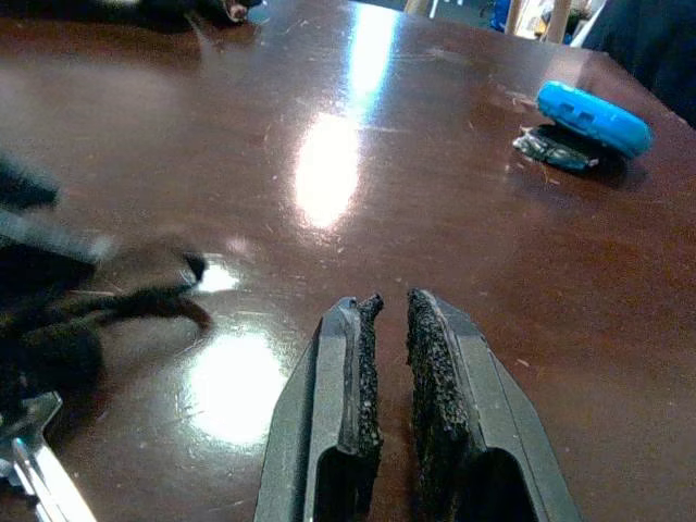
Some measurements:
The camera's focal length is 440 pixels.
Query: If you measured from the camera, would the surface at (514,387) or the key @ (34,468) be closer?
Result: surface at (514,387)
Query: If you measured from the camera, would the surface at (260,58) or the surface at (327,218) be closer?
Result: surface at (327,218)
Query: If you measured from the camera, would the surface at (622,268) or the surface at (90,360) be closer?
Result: surface at (90,360)
